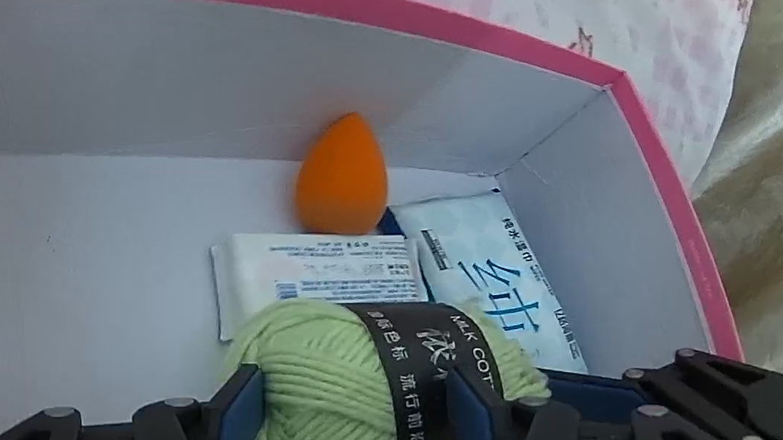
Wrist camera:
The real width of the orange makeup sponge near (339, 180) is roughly 0.038 m.
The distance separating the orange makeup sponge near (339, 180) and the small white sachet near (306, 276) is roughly 0.044 m.
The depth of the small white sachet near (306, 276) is 0.215 m.
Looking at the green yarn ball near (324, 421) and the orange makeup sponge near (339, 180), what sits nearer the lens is the green yarn ball.
